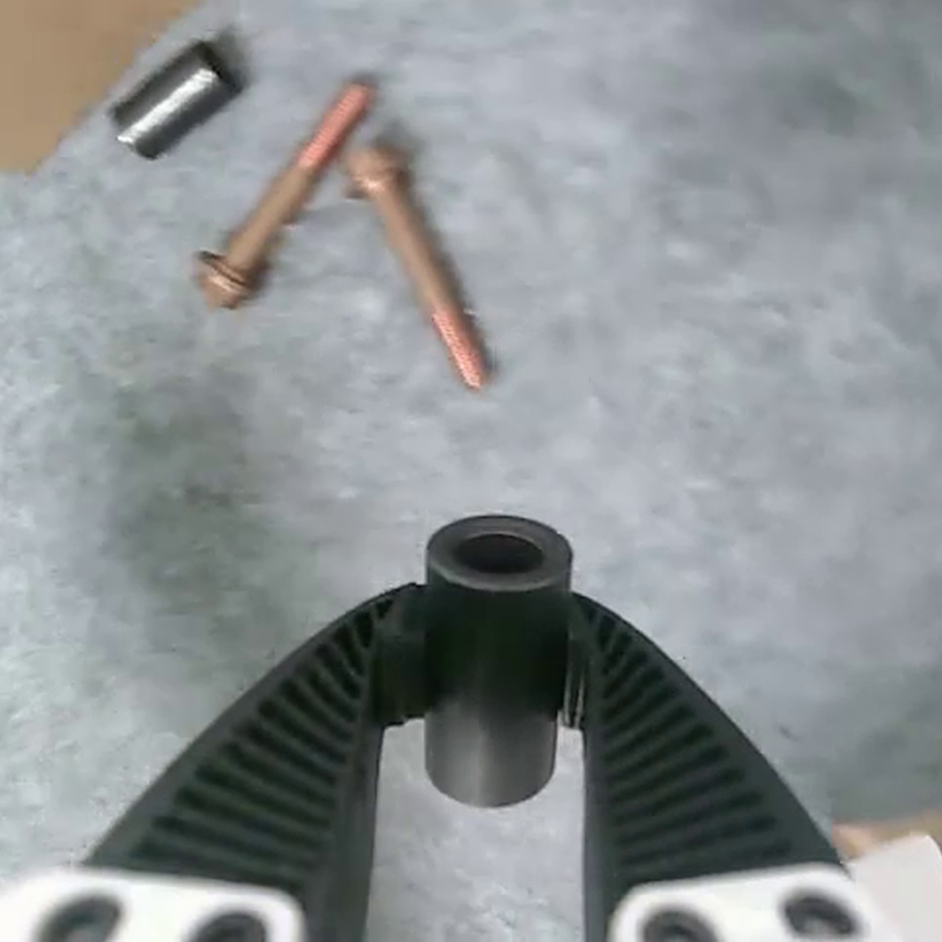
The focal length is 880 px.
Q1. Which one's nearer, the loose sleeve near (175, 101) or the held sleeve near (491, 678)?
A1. held sleeve

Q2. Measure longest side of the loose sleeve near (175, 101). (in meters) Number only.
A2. 0.039

